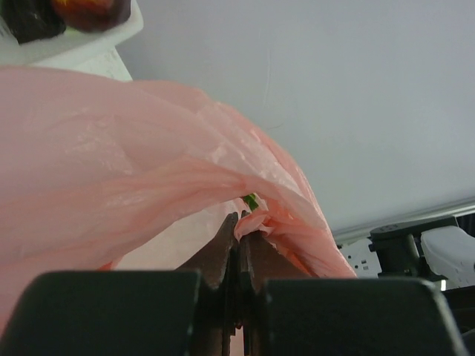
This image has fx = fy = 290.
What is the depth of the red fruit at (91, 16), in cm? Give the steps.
True size ≈ 7.8 cm
Endpoints: (59, 16), (129, 16)
Size in the image = 129 − 59 = 70 px
Distance from the camera = focal length × true size ÷ size in the image = 290 × 7.8 ÷ 70 = 32.3 cm
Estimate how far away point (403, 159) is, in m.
0.738
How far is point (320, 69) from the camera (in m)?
0.626
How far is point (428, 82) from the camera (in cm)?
63.5
